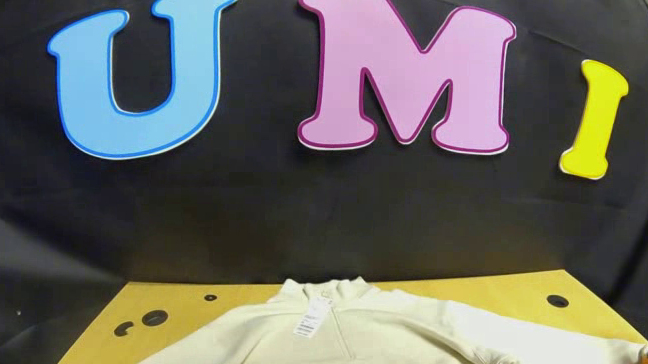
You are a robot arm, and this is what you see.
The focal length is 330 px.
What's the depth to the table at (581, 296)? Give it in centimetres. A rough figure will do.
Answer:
49
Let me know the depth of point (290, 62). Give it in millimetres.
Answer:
435
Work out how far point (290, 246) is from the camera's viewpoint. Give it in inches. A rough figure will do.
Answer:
22
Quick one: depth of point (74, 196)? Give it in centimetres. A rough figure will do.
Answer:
49
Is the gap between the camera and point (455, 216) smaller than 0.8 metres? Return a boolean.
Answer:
true
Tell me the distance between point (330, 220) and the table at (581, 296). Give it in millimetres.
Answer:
581
